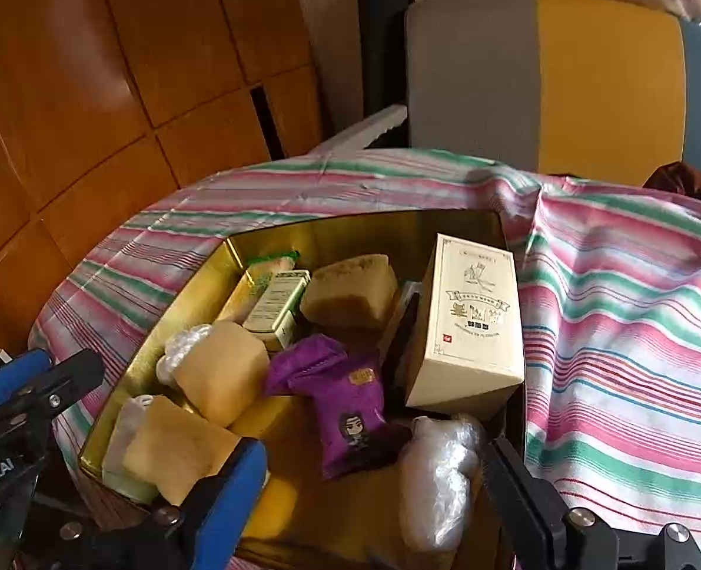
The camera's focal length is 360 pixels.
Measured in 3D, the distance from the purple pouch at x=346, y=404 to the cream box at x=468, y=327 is 0.07 m.
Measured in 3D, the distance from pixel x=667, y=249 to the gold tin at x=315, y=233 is 0.37 m.
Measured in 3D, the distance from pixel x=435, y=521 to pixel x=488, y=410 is 0.07 m.
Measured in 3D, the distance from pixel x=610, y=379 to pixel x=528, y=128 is 0.79 m.
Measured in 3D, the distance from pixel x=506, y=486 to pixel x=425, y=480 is 0.07 m.
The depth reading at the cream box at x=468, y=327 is 0.17 m.
